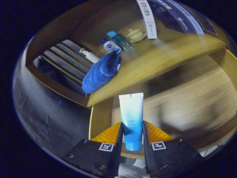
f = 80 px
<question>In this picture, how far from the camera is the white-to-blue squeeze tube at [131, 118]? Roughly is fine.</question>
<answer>It's about 11 centimeters away.</answer>
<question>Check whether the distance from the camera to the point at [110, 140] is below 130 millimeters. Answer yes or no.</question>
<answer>yes</answer>
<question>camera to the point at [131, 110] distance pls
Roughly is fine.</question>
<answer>I'd say 11 centimeters.</answer>
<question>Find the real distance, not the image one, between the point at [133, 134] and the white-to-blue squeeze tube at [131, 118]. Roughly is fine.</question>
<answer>Straight line: 3 centimeters.</answer>
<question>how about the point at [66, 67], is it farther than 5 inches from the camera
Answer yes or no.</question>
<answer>yes</answer>
